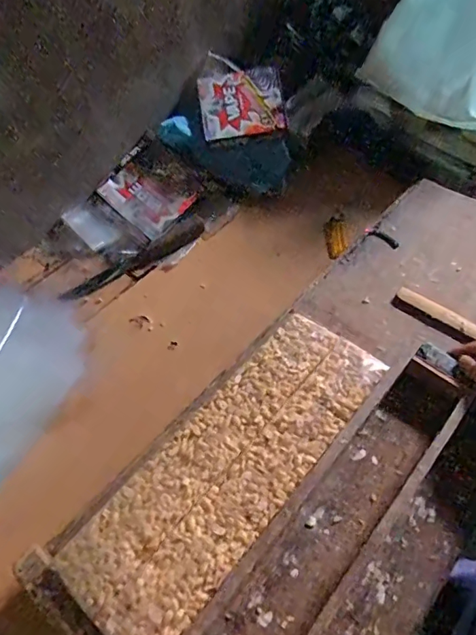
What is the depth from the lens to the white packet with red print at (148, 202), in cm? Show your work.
Edges: (115, 174), (173, 222)
Physical size parallel to the image plane ≈ 12.7 cm
Size in the image = √((173 - 115)² + (222 - 174)²) = 75 px
Focal length ≈ 460 px
Distance = focal length × physical size / size in the image = 460 × 12.7 / 75 = 77.9 cm
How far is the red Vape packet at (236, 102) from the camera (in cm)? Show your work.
Edges: (200, 112), (282, 100)
Physical size parallel to the image plane ≈ 14.0 cm
Size in the image = √((282 - 200)² + (112 - 100)²) = 83 px
Distance = focal length × physical size / size in the image = 460 × 14.0 / 83 = 77.6 cm
